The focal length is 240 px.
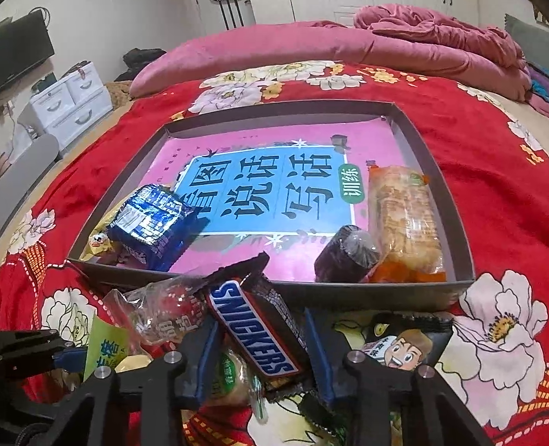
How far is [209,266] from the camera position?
0.16 m

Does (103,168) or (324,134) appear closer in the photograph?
(324,134)

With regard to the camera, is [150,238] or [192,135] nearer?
[150,238]

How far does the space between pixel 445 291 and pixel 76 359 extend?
229 millimetres

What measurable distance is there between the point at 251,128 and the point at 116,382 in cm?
28.9

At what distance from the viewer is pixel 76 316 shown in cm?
14.5

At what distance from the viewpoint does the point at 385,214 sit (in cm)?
13.8

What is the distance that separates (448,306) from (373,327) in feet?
0.17

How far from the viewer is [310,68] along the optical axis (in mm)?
422

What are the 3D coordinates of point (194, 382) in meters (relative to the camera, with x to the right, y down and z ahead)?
(-0.025, 0.051, 0.062)

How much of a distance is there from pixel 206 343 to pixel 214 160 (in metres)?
0.21

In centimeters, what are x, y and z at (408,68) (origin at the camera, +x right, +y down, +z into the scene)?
(35.1, -41.8, 47.0)

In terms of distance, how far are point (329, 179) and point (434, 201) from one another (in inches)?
3.56

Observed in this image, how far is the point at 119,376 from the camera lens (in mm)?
59

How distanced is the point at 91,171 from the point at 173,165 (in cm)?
19.3

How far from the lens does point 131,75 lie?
1.51 meters

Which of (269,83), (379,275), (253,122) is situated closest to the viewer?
(379,275)

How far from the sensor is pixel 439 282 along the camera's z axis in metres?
0.10

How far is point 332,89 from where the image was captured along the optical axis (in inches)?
12.50

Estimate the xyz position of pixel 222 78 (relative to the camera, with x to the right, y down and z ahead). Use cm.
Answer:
(-11.9, -34.9, 49.5)

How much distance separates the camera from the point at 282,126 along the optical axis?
0.909 ft

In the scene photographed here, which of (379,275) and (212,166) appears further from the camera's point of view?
(212,166)

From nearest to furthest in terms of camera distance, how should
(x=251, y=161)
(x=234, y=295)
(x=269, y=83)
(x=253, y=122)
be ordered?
(x=234, y=295), (x=251, y=161), (x=253, y=122), (x=269, y=83)
